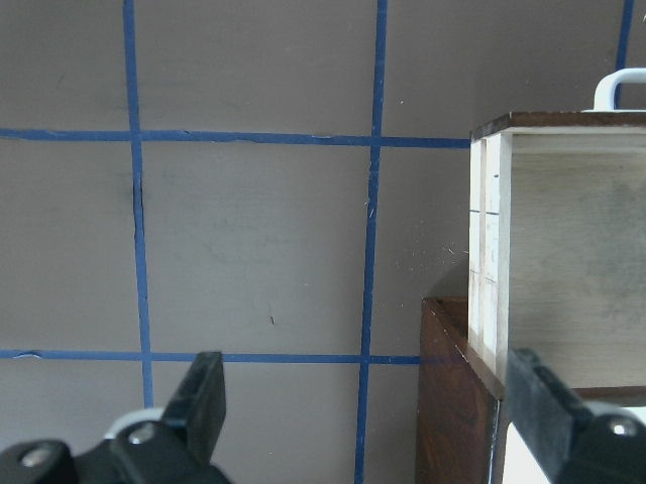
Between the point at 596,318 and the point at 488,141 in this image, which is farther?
the point at 596,318

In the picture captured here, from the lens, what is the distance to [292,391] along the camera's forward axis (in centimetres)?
52.4

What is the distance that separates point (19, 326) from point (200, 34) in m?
0.359

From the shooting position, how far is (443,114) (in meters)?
0.472

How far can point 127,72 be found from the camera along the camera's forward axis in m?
0.455

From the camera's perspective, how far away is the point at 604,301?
0.383 metres

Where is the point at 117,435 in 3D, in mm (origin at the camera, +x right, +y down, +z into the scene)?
(-45, 41, 98)

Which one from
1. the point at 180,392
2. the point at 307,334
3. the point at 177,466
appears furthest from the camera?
the point at 307,334

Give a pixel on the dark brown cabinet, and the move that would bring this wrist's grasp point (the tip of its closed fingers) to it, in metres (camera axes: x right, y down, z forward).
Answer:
[454,403], offset (0.090, 0.095, 0.227)

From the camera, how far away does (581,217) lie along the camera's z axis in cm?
37.7

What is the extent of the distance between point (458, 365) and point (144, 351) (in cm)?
33.3

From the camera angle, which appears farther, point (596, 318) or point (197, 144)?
point (197, 144)

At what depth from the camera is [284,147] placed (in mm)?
473

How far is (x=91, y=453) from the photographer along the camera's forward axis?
0.102 meters

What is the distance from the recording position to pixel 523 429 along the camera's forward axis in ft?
0.423

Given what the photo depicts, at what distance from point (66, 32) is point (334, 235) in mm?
323

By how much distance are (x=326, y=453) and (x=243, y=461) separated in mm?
95

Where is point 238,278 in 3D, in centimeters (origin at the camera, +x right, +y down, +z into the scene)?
(-9.8, 4.0, 49.8)
